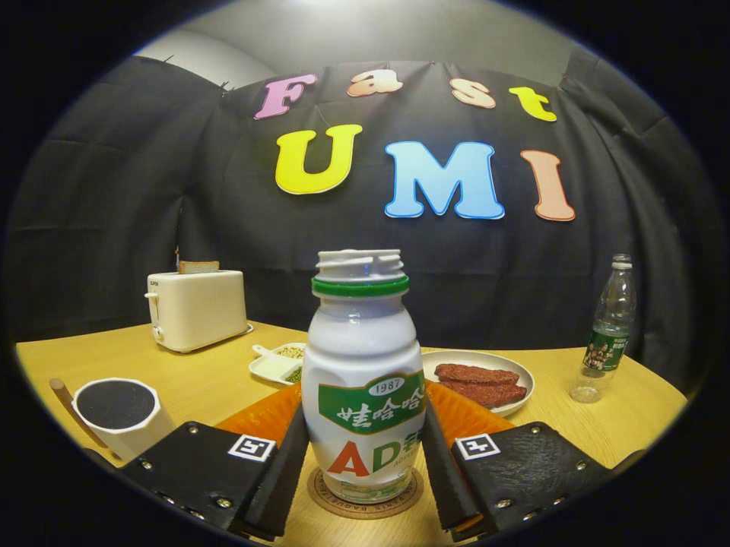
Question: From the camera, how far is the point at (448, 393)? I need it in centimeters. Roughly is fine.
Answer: about 11 cm

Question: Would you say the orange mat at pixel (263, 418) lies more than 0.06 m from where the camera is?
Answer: yep

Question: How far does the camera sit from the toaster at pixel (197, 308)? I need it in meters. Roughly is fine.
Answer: about 0.45 m

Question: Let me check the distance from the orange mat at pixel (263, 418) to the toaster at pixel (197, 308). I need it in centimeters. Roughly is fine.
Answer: about 49 cm

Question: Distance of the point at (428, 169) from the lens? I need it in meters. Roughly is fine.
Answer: about 0.71 m

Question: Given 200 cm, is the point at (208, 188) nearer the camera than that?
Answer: yep

